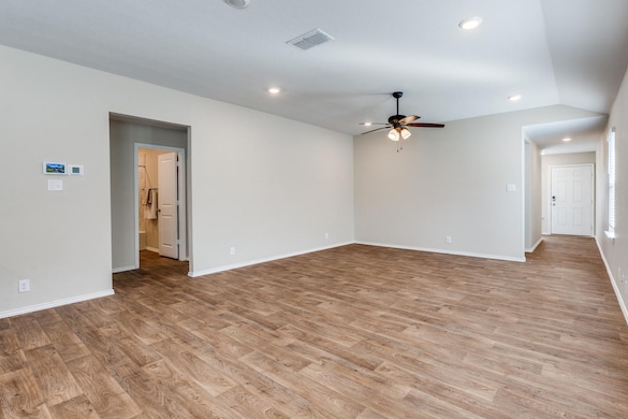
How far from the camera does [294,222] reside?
21.0 ft

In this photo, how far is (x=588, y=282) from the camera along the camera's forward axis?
419cm

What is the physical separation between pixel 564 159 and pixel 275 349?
10.3 metres

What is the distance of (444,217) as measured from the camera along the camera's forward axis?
250 inches

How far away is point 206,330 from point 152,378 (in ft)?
2.49

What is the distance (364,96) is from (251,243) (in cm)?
312

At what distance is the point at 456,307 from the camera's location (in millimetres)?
3337

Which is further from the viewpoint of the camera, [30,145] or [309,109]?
[309,109]

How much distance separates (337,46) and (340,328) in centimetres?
273

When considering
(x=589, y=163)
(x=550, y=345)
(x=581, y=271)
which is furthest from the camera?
(x=589, y=163)

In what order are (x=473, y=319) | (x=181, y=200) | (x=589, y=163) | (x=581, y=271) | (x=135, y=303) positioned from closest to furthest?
(x=473, y=319) < (x=135, y=303) < (x=581, y=271) < (x=181, y=200) < (x=589, y=163)

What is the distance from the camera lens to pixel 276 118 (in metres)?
5.98

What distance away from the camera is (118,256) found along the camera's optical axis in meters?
5.33

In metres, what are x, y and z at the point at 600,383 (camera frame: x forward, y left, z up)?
(1.96, -1.85, -1.12)

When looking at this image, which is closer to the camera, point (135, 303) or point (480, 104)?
point (135, 303)

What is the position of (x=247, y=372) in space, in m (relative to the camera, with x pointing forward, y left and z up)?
(2.23, 0.46, -1.14)

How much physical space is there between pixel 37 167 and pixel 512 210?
6959mm

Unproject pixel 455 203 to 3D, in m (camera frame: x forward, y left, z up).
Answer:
(6.21, -2.87, 0.12)

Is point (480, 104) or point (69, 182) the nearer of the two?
point (69, 182)

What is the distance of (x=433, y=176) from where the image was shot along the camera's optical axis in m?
6.47

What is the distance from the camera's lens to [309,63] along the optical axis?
3.52 metres

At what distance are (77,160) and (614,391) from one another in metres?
5.29

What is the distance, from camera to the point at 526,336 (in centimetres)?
263
